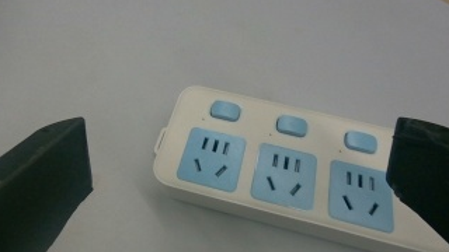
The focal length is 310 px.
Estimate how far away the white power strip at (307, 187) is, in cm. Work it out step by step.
Real size: about 7.1 cm
Edge pixels: (296, 229), (327, 114)
Apparent size = sqrt((327 - 296)^2 + (229 - 114)^2) = 119 px
Depth = focal length * real size / apparent size = 310 * 7.1 / 119 = 18.5 cm
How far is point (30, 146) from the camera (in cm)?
7.2
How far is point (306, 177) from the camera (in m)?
0.169
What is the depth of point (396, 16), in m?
0.281
